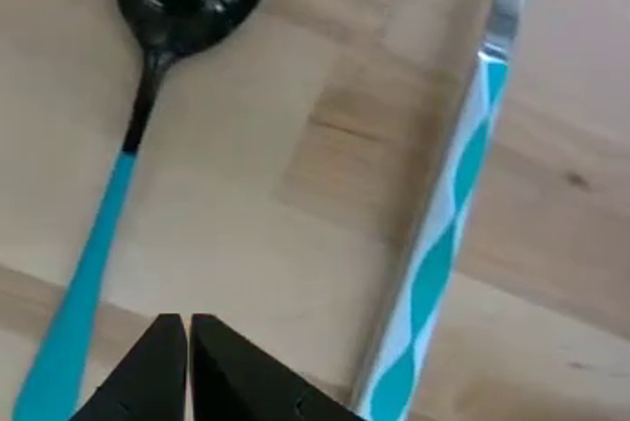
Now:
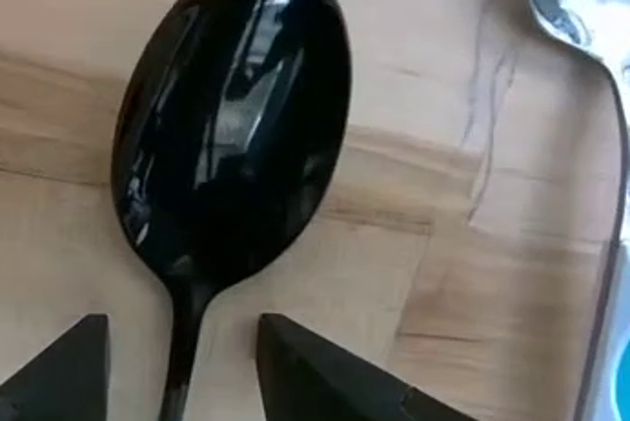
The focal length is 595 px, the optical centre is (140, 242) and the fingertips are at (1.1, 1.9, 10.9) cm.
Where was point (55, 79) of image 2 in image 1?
out of view
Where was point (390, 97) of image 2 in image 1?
out of view
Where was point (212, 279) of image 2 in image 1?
[176, 47]
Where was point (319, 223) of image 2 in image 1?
[265, 18]
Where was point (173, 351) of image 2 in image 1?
[138, 98]
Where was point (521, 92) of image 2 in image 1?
out of view
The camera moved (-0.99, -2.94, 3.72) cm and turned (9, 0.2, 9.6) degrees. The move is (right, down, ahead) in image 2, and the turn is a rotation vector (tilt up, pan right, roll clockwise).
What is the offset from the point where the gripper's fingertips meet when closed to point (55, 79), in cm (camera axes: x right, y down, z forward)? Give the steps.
Match in image 1: out of view, so can't triangulate
Estimated depth ≈ 9.6 cm
Right of the camera = (x - centre x) * depth / focal length = (55 - 140) * 9.6 / 595 = -1.4 cm
Down from the camera = (y - centre y) * depth / focal length = (79 - 242) * 9.6 / 595 = -2.6 cm
Offset = (right, down, depth) - fingertips = (-1.4, -2.6, 9.6) - (1.1, 1.9, 10.9) = (-2.5, -4.5, -1.3) cm
If I closed now, would that point be between the fingertips? no
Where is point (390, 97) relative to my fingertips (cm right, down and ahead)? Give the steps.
Match in image 1: out of view, so can't triangulate
Estimated depth ≈ 9.6 cm
Right of the camera = (x - centre x) * depth / focal length = (390 - 140) * 9.6 / 595 = 4.0 cm
Down from the camera = (y - centre y) * depth / focal length = (97 - 242) * 9.6 / 595 = -2.3 cm
Offset = (right, down, depth) - fingertips = (4.0, -2.3, 9.6) - (1.1, 1.9, 10.9) = (2.9, -4.2, -1.3) cm
If I closed now, would that point be between the fingertips? no
